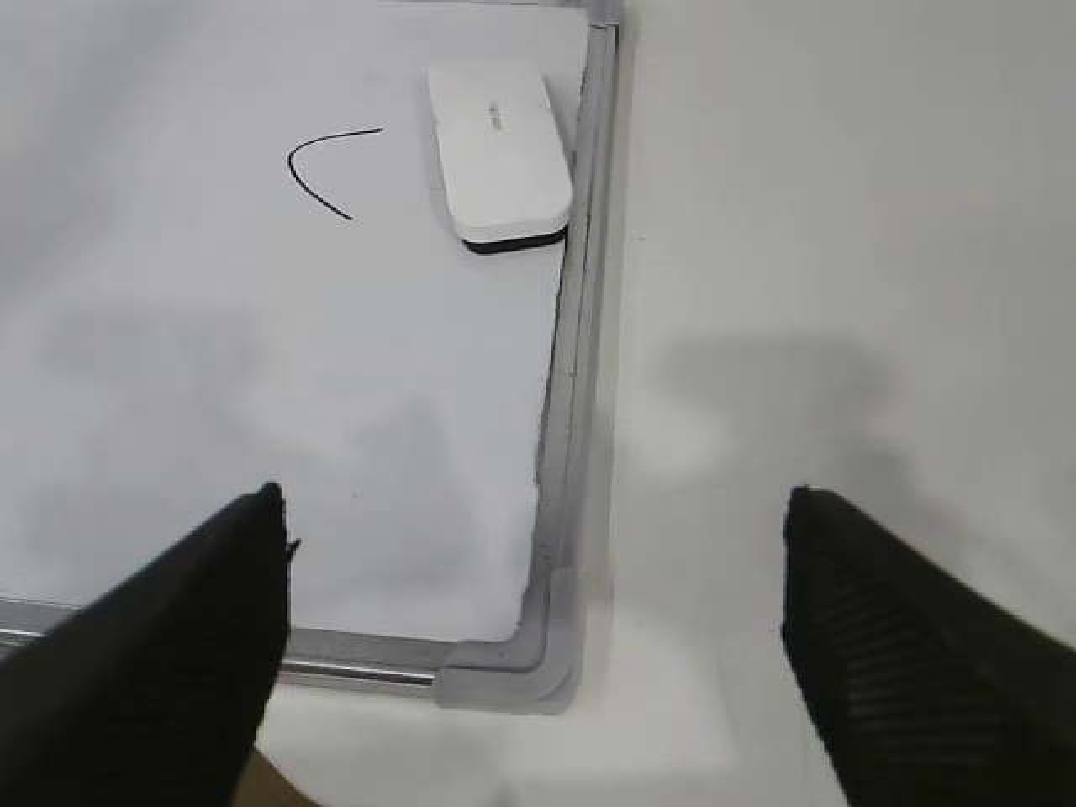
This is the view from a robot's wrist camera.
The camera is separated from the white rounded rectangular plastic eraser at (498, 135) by 43.3 cm.
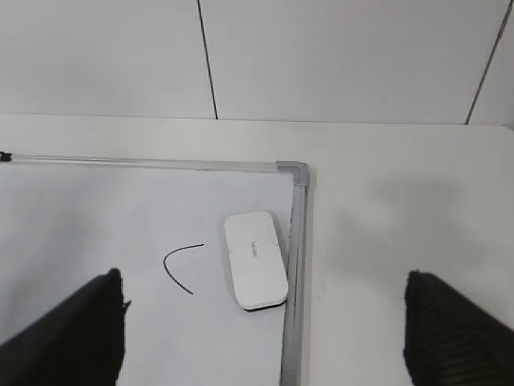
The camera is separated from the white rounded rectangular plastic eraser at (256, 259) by 57.0 cm.
